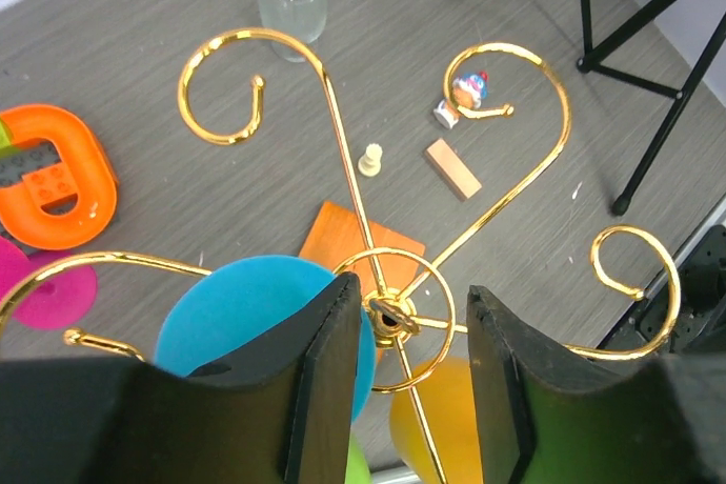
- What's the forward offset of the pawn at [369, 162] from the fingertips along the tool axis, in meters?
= 0.291
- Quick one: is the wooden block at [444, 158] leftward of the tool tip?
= No
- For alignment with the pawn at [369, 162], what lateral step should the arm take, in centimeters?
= 5.4 left
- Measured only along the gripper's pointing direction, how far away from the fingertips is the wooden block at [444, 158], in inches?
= 12.8
